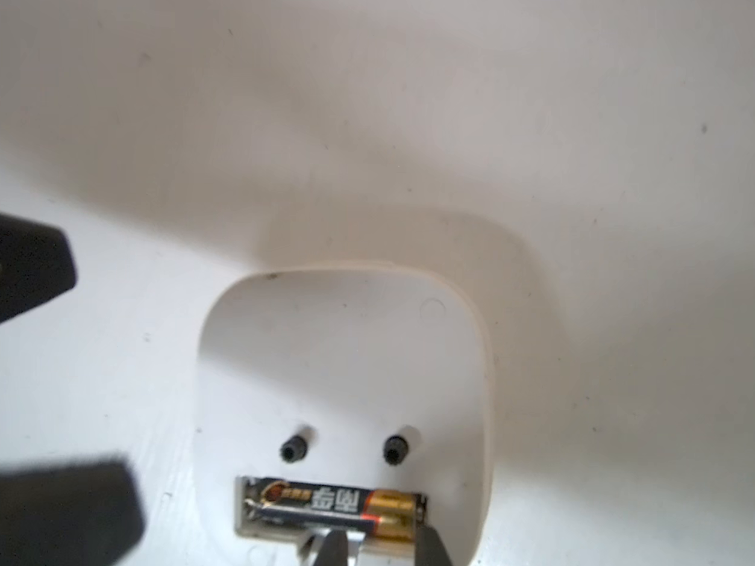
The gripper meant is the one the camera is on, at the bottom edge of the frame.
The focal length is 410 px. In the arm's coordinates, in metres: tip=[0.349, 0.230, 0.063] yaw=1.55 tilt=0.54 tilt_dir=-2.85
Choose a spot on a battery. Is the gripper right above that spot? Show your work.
Battery: at (385, 514)
Spot straight below the gripper: (394, 504)
Offset right in the image ≈ -0.003 m
Offset up in the image ≈ -0.003 m
Image right, in the arm's axes = (cos(yaw), sin(yaw)) = (cos(1.55), sin(1.55)) = (0.021, 1.000)
Image up, in the arm's axes = (-sin(yaw), cos(yaw)) = (-1.000, 0.021)
Move = offset right · image right + offset up · image up = -0.003 · (0.021, 1.000) + (-0.003) · (-1.000, 0.021) = (0.003, -0.003) m
New position = tip + move = (0.349, 0.230) + (0.003, -0.003) = (0.352, 0.227) m
Length of the move = √(0.003² + (-0.003)²) = 0.004 m
Lined up (within 0.02 m)? 0.004 < 0.02, so yes
